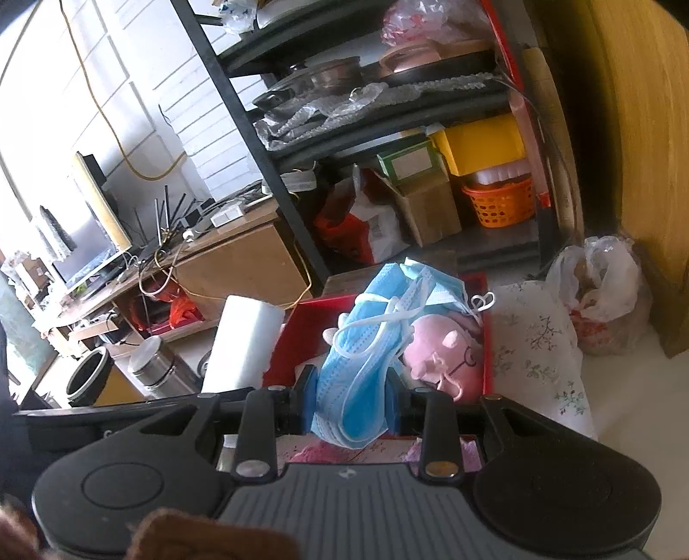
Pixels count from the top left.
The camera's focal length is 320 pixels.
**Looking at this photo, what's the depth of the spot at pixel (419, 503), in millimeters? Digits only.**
47

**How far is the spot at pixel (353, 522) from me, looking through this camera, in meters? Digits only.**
0.043

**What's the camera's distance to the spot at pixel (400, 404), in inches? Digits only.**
3.7

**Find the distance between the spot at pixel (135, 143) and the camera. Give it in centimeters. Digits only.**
97.8

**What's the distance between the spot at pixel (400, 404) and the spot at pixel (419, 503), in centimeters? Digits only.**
4.7

